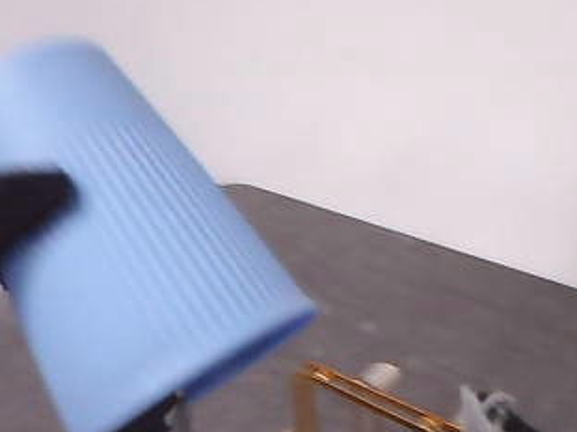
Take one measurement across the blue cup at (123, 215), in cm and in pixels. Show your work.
Actual span ≈ 8.4 cm
Opposite edges: (2, 273), (208, 175)
Span in pixels = √((208 - 2)² + (273 - 175)²) = 228 px
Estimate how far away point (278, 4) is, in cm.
103.9
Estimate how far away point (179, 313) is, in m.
0.28
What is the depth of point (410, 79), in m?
0.98
